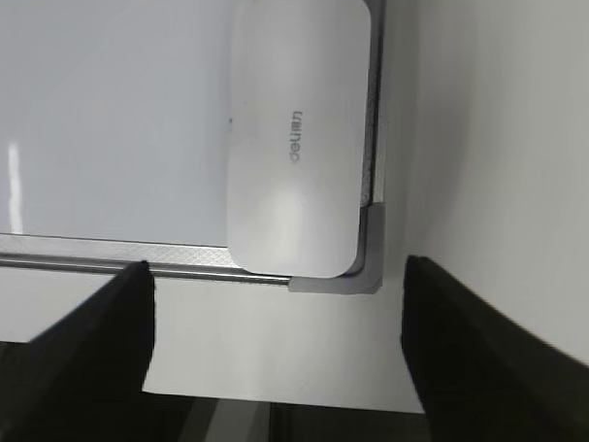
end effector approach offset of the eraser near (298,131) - 4.4 in.
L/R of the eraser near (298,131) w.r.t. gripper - Right.
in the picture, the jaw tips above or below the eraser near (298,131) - Below.
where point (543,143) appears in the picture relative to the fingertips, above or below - Above.
